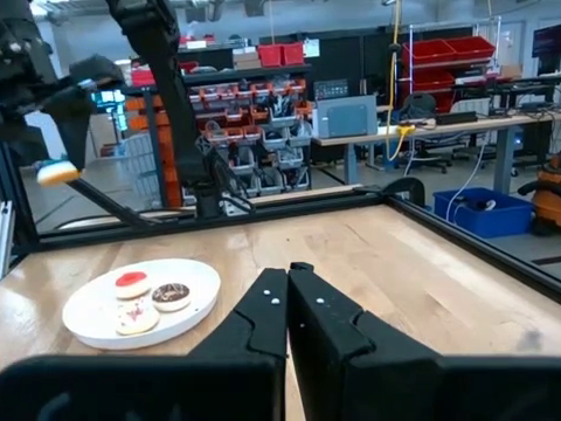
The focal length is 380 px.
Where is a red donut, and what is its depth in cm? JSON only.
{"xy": [131, 278], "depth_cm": 51.0}
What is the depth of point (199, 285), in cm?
49.2
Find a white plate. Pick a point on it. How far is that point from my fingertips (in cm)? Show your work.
Where the fingertips would meet: at (284, 275), depth: about 10.9 cm
White plate: at (89, 311), depth: about 47.4 cm
Forward = object depth - fingertip depth = 47.4 - 10.9 = 36.5 cm
Right of the fingertips: about -21.0 cm
Down from the fingertips: about 10.8 cm
Straight-line distance = sqrt(forward^2 + right^2 + down^2) = sqrt(36.5^2 + (-21.0)^2 + 10.8^2) = 43.5 cm
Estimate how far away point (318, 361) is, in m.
0.07
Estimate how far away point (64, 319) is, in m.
0.43
